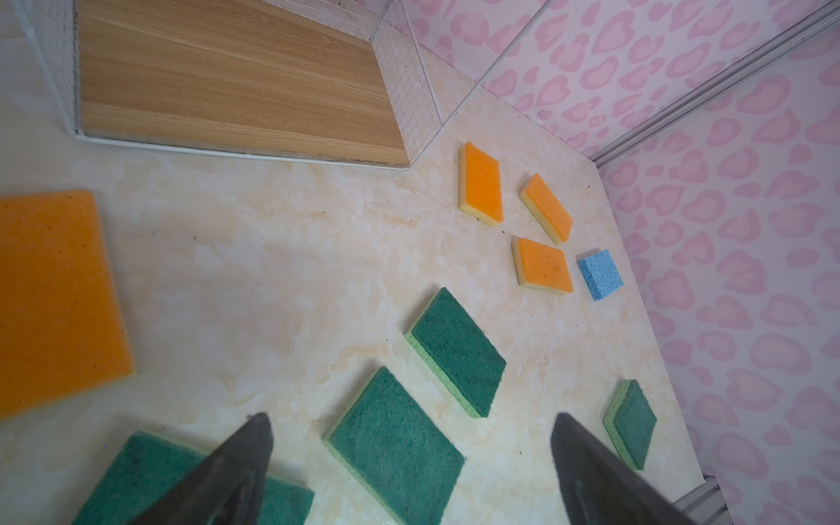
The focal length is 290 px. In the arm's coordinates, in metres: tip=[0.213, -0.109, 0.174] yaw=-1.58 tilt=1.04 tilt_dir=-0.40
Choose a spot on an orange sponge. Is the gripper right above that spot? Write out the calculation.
Orange sponge: pixel (65, 352)
Going straight down, the gripper lands at: (282, 423)
Gap right in the image ≈ -0.124 m
Gap up in the image ≈ 0.035 m
Image right, in the arm's axes = (cos(yaw), sin(yaw)) = (cos(-1.58), sin(-1.58)) = (-0.009, -1.000)
Image up, in the arm's axes = (-sin(yaw), cos(yaw)) = (1.000, -0.009)
Move = gap right × image right + gap up × image up = -0.124 × (-0.009, -1.000) + 0.035 × (1.000, -0.009) = (0.036, 0.124) m
Goal = tip + move = (0.213, -0.109) + (0.036, 0.124) = (0.249, 0.015) m
Length of the move = √(0.036² + 0.124²) = 0.129 m
Lined up (within 0.02 m)? 0.129 ≥ 0.02, so no
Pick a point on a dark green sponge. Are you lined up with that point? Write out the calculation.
Dark green sponge: pixel (150, 465)
Going straight down, the gripper lands at: (282, 423)
Gap right in the image ≈ -0.072 m
Gap up in the image ≈ -0.019 m
Image right, in the arm's axes = (cos(yaw), sin(yaw)) = (cos(-1.58), sin(-1.58)) = (-0.009, -1.000)
Image up, in the arm's axes = (-sin(yaw), cos(yaw)) = (1.000, -0.009)
Move = gap right × image right + gap up × image up = -0.072 × (-0.009, -1.000) + (-0.019) × (1.000, -0.009) = (-0.018, 0.072) m
Goal = tip + move = (0.213, -0.109) + (-0.018, 0.072) = (0.195, -0.037) m
Length of the move = √((-0.018)² + 0.072²) = 0.074 m
Lined up (within 0.02 m)? 0.074 ≥ 0.02, so no
